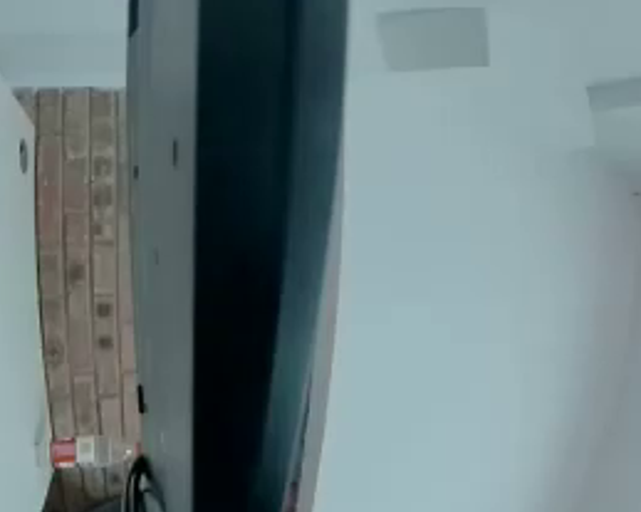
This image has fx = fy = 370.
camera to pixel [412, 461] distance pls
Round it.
106 centimetres

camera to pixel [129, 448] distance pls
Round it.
63 centimetres

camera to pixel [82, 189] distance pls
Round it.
79 centimetres

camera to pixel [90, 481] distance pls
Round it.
73 centimetres

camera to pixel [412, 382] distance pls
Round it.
104 centimetres

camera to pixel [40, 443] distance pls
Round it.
57 centimetres

